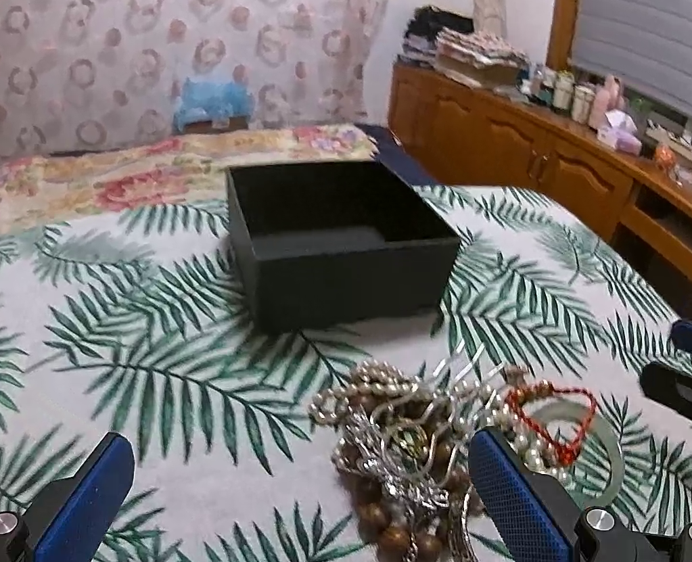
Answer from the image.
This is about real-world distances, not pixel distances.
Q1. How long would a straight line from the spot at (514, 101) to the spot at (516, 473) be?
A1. about 69.0 inches

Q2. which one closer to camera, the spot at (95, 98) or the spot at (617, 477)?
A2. the spot at (617, 477)

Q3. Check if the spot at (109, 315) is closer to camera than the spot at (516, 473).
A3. nope

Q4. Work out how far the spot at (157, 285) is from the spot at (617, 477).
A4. about 12.7 inches

